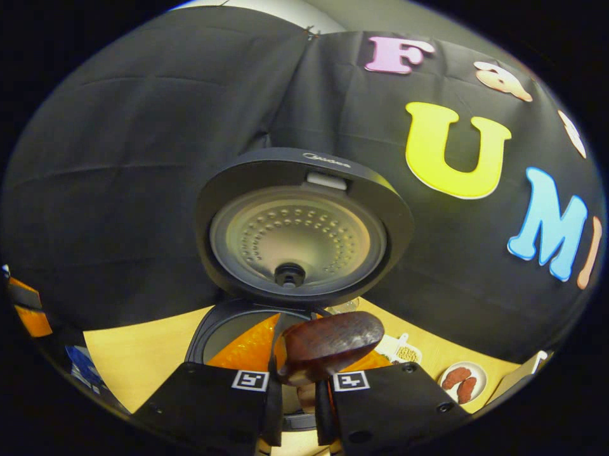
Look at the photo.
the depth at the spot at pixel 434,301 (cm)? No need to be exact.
49 cm
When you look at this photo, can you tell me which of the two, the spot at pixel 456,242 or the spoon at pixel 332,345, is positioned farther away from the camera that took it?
The spot at pixel 456,242
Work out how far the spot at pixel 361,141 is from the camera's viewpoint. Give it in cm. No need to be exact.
58 cm
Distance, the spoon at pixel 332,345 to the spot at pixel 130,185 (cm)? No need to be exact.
86 cm
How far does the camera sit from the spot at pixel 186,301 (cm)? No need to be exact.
82 cm
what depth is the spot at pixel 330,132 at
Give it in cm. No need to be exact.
65 cm
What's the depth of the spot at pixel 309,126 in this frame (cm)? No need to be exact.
68 cm
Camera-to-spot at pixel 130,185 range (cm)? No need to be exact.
54 cm
